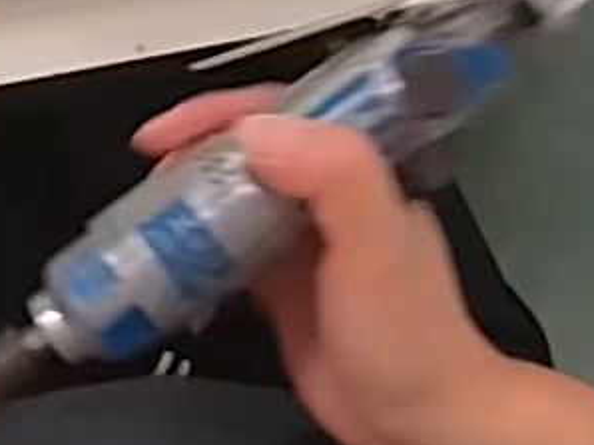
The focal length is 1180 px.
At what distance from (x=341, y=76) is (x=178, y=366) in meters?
0.144

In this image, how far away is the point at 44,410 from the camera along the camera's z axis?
418 mm

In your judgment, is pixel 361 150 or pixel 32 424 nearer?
pixel 361 150

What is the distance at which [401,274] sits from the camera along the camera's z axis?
0.335m

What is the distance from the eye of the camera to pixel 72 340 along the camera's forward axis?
0.340 m

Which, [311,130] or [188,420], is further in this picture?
[188,420]

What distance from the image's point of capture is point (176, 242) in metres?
0.333

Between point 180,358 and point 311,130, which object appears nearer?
point 311,130

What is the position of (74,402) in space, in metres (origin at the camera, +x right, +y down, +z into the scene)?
(-0.078, 0.063, 0.418)

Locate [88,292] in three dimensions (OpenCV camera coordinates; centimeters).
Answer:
(-5.9, 2.0, 33.5)

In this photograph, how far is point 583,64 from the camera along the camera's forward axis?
4.365ft

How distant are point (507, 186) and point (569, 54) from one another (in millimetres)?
158

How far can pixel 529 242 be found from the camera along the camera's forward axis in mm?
1373

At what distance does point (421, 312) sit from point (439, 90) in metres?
0.062

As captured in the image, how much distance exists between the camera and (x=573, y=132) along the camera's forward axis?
1.348 m

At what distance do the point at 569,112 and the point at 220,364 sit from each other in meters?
0.977

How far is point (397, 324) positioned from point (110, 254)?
8.3 centimetres

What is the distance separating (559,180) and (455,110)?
1.048m

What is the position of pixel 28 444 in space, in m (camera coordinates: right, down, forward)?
(-0.092, 0.076, 0.408)

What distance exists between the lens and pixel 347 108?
33.7cm

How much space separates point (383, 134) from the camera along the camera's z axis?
1.097 ft
